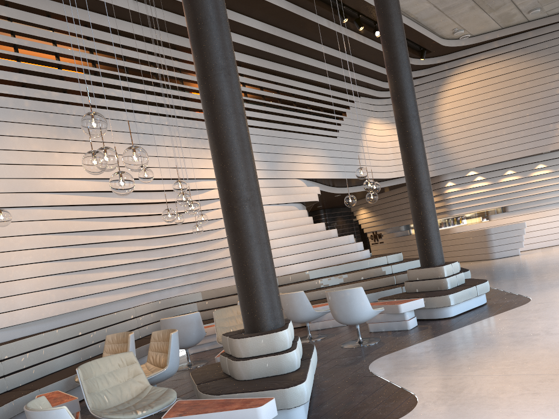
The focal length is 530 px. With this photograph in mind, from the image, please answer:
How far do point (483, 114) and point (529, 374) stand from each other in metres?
12.4

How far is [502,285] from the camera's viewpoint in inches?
378

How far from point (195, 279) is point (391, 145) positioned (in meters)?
8.63

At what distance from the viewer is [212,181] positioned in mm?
9702

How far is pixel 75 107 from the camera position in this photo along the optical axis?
7.68 metres

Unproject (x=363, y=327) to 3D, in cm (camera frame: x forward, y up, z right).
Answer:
(797, -180, 128)

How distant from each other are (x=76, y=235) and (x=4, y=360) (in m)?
2.04

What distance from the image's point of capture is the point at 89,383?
13.7 feet

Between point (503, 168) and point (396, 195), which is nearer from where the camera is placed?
point (503, 168)

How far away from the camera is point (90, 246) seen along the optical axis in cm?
762

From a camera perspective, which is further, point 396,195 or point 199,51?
point 396,195

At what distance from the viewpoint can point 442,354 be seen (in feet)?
17.7

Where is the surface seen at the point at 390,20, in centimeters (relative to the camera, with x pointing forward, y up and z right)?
(845, 285, 168)

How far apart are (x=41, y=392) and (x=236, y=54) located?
7.44 meters

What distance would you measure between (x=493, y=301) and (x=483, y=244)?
7771 millimetres

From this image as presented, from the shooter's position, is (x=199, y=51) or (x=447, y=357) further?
(x=447, y=357)

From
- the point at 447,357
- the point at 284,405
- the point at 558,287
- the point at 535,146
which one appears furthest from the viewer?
the point at 535,146

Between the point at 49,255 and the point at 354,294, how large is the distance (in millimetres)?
4004

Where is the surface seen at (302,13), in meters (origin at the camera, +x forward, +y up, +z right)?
(10.80, 3.78, 0.46)

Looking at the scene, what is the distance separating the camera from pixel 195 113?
9.67 meters

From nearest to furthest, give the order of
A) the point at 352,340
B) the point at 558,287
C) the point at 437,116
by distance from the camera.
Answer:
the point at 352,340 → the point at 558,287 → the point at 437,116

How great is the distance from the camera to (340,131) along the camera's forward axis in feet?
45.8

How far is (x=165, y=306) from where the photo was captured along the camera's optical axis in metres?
9.35
